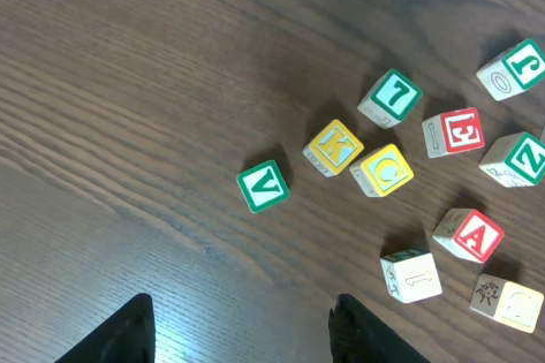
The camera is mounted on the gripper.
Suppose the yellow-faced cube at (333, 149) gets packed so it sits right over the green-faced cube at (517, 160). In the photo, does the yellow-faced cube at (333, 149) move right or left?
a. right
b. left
a

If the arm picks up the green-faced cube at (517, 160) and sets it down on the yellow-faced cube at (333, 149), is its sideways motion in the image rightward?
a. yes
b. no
b

